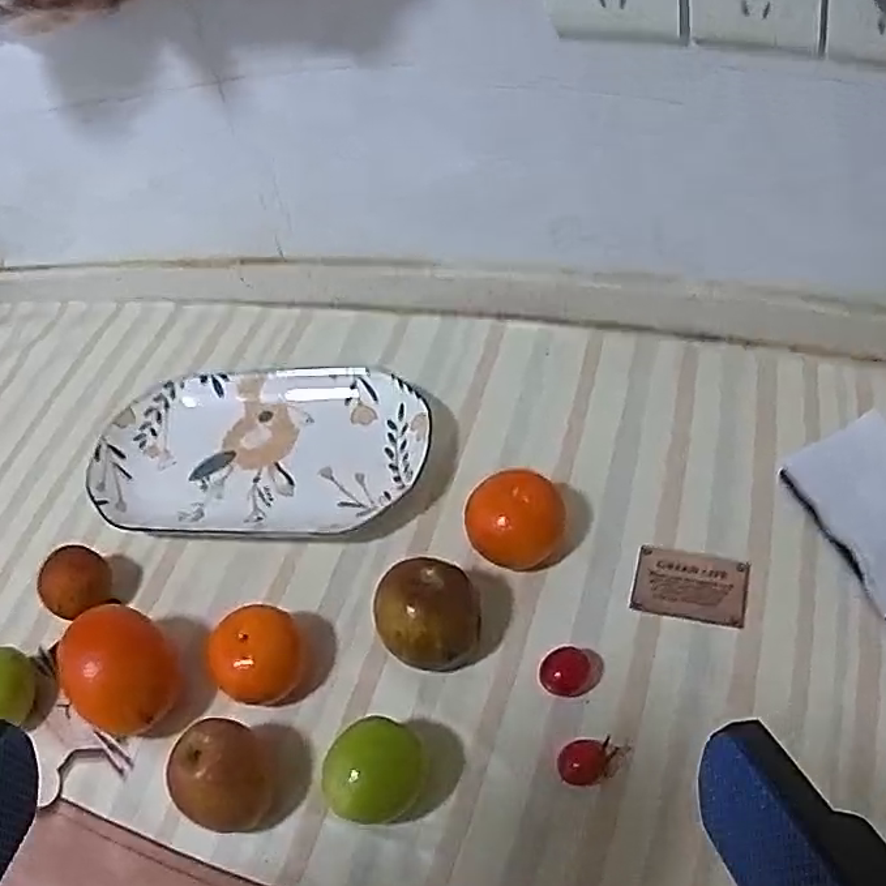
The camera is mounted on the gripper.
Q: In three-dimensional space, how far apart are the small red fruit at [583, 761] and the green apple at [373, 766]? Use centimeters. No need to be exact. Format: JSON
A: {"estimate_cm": 12}
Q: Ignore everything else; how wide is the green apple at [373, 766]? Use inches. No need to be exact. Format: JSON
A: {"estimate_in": 2}
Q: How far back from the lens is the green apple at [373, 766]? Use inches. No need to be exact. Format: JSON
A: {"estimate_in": 17}
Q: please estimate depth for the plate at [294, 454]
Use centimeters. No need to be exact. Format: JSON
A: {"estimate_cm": 63}
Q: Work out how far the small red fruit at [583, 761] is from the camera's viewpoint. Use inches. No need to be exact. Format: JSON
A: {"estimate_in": 17}
